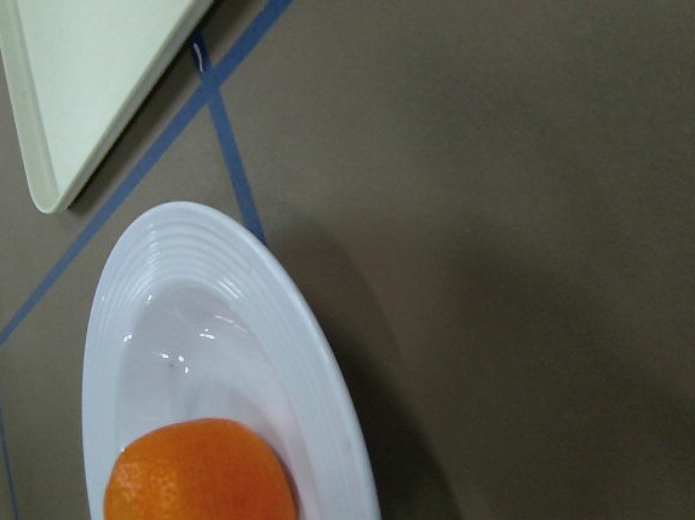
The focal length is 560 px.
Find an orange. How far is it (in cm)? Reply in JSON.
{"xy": [201, 507], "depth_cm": 17.7}
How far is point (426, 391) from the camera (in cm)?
17.7
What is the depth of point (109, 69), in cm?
31.4
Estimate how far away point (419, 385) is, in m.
0.18
